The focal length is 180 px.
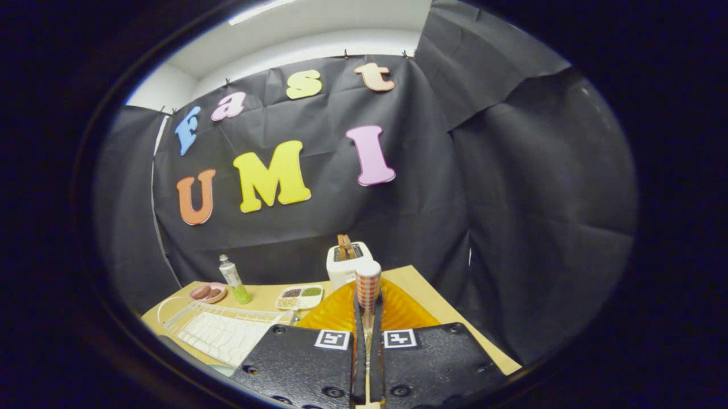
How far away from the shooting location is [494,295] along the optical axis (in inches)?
24.32

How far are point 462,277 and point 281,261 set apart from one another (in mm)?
947

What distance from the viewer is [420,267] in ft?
2.727

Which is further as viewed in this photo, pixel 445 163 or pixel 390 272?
pixel 445 163

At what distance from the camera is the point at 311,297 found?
50.8 cm

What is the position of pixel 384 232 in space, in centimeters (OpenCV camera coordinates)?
(6.5, 11.8, 80.1)

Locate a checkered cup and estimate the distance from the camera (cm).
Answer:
[367,284], 9.7 cm

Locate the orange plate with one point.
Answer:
(398, 309)

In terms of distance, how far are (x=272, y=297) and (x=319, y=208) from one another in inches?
18.18

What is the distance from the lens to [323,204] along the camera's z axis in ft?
2.463

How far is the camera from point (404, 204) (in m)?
0.815

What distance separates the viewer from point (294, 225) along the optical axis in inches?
28.72

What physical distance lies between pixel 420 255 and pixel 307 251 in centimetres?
52.2

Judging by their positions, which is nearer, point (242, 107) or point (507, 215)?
point (507, 215)

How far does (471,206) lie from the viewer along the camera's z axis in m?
0.795

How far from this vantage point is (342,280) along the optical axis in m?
0.427

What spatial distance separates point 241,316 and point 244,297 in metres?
0.110

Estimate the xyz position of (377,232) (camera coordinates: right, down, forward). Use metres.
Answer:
(0.037, 0.117, 0.796)

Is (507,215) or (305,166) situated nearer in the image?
(507,215)
